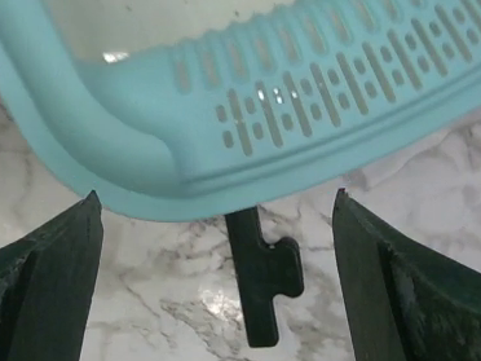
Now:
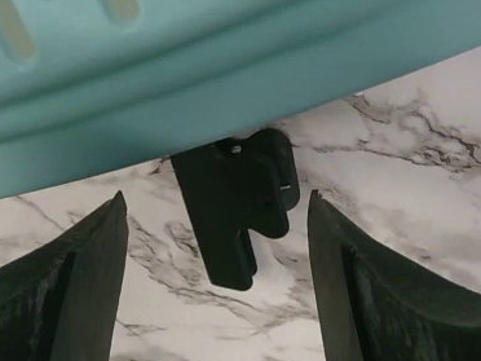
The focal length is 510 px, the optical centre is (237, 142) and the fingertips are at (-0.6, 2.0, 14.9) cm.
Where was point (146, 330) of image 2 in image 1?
out of view
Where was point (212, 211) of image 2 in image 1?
[255, 285]
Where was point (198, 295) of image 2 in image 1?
out of view
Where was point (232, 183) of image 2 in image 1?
[270, 265]
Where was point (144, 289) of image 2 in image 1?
[201, 360]
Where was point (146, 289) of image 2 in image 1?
[202, 360]
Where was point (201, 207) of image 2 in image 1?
[248, 285]
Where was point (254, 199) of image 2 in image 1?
[283, 272]
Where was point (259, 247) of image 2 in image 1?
[279, 317]
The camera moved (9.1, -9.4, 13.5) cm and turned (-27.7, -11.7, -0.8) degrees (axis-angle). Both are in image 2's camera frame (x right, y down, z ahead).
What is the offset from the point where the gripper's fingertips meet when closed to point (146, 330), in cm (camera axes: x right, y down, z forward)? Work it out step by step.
Same point in image 1: out of view, so can't triangulate
Depth ≈ 24.2 cm
Right of the camera = (x - centre x) × depth / focal length = (146 - 237) × 24.2 / 510 = -4.3 cm
Down from the camera = (y - centre y) × depth / focal length = (330 - 142) × 24.2 / 510 = 8.9 cm
From the fingertips = (right, down, depth) - fingertips = (-4.3, 8.9, 24.2) - (-0.6, 2.0, 14.9) = (-3.7, 6.9, 9.3) cm
Between the fingers? no
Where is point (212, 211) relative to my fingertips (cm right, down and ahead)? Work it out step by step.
Same point in image 1: (255, 285)
Lens distortion: small
With the camera's turn undone = (255, 285) rotated by (27.7, 11.7, 0.8) degrees = (362, 34)
Parallax in y = 34 - 211 = -177 px
Pixels from centre = 34 - 142 = -108 px
Depth = (focal length × move down - pixels from centre × move ahead) / parallax = (510 × (-9.4) - (-108) × 13.5) / (-177) = (-4794 - (-1458)) / (-177) = -3336 / (-177) = 18.8 cm
Right of the camera = (x - centre x) × depth / focal length = (212 - 237) × 18.8 / 510 = -0.9 cm
Down from the camera = (y - centre y) × depth / focal length = (211 - 142) × 18.8 / 510 = 2.5 cm
From the fingertips = (right, down, depth) - fingertips = (-0.9, 2.5, 18.8) - (-0.6, 2.0, 14.9) = (-0.3, 0.5, 3.9) cm
Between the fingers? no
